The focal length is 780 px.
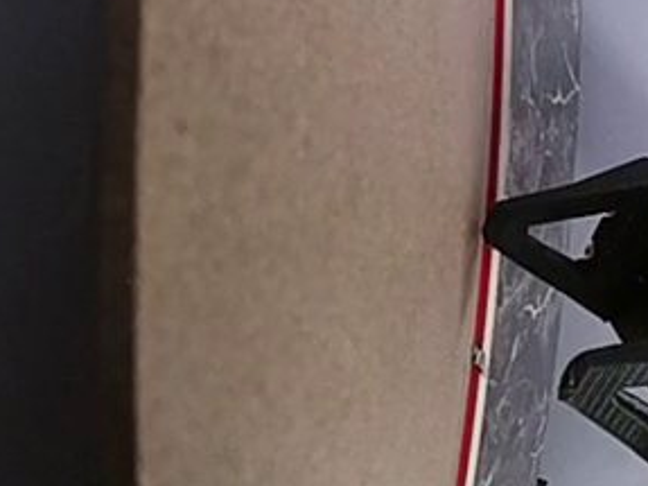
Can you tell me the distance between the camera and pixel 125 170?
0.05 metres

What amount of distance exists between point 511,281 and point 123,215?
17.51 inches

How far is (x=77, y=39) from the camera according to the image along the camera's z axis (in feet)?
0.41

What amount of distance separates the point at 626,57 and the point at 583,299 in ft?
1.82

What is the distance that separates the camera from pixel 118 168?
2.00 inches

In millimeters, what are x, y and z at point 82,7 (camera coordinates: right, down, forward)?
(-42, -41, 126)

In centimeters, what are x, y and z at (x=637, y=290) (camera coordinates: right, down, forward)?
(12.7, 1.9, 29.5)

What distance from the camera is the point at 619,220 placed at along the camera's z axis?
0.28 m

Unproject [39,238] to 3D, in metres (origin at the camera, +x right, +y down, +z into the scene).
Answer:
(-0.048, -0.001, 0.124)

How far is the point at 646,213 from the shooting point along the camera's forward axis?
0.924 ft

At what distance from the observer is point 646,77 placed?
0.75m

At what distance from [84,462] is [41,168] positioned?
0.06 m

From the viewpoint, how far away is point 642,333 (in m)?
0.29

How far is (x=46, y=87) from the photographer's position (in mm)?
121

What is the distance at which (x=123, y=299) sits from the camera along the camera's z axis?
5.2cm
